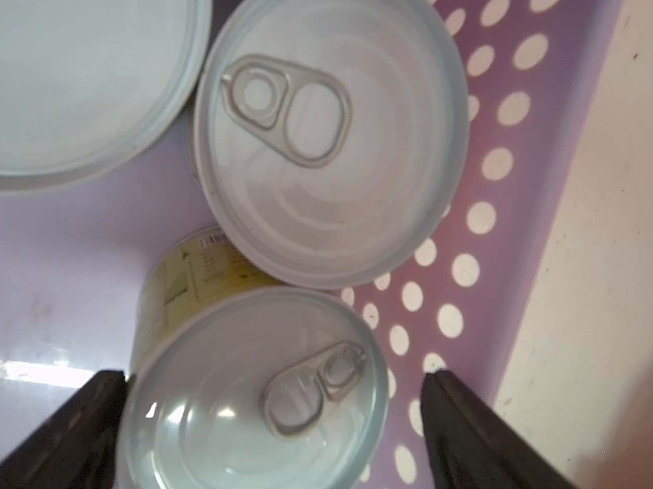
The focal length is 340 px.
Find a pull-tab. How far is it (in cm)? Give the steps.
Pixel: (262, 77)
Edges: (233, 63), (344, 141)
Apparent size = √((344 − 233)² + (141 − 63)²) = 136 px
Physical size ≈ 3.2 cm
Distance = focal length × physical size ÷ apparent size = 340 × 3.2 ÷ 136 = 8.0 cm
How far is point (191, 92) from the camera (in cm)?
7.9
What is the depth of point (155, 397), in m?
0.08
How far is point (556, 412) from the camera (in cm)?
24.1
